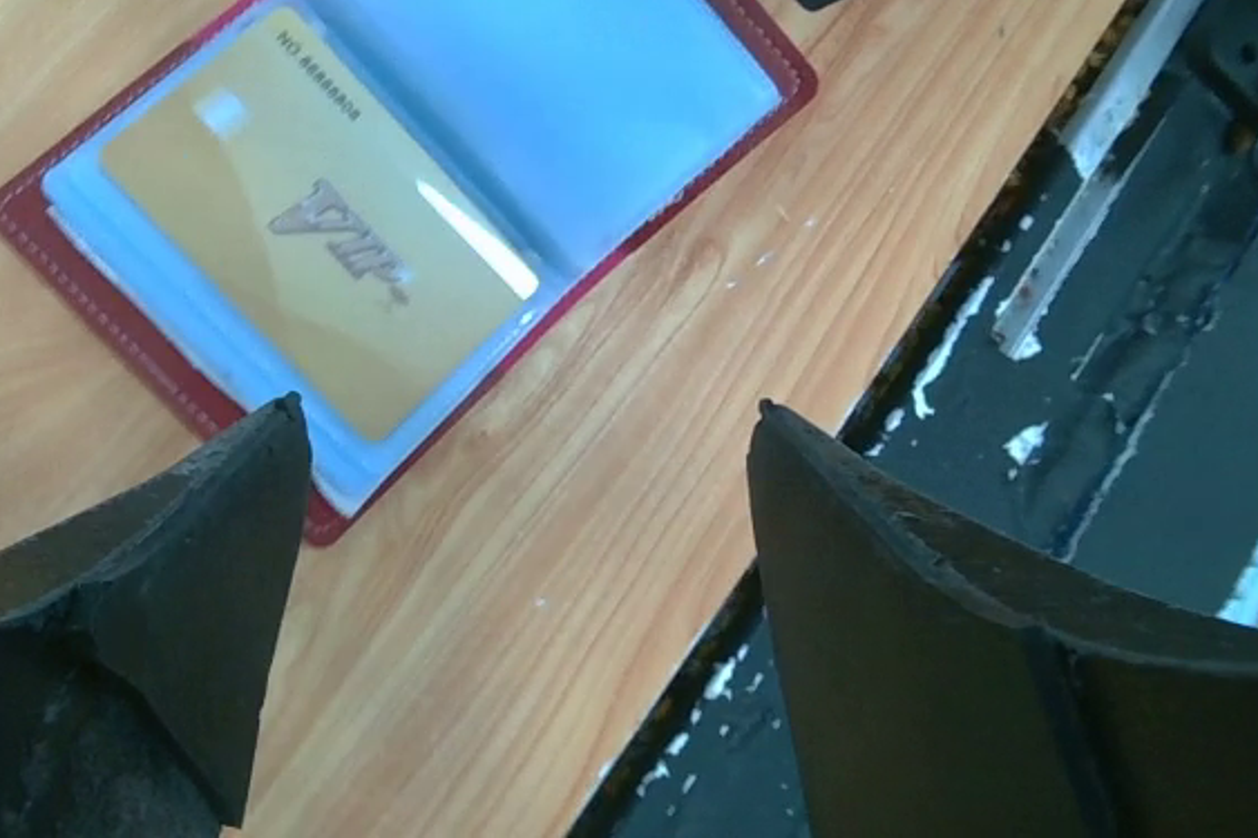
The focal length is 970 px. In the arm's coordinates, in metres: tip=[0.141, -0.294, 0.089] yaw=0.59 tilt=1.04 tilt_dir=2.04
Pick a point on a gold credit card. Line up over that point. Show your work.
Gold credit card: at (302, 240)
Spot straight below the gripper: (462, 430)
Offset right in the image ~ -0.038 m
Offset up in the image ~ 0.040 m
Image right, in the arm's axes = (cos(yaw), sin(yaw)) = (cos(0.59), sin(0.59)) = (0.831, 0.556)
Image up, in the arm's axes = (-sin(yaw), cos(yaw)) = (-0.556, 0.831)
Move = offset right * image right + offset up * image up = -0.038 * (0.831, 0.556) + 0.040 * (-0.556, 0.831) = (-0.054, 0.012) m
Target = tip + move = (0.141, -0.294) + (-0.054, 0.012) = (0.087, -0.282) m
Distance to move = sqrt((-0.054)**2 + 0.012**2) = 0.055 m
Lined up before the move (within 0.02 m)? 0.055 >= 0.02, so no
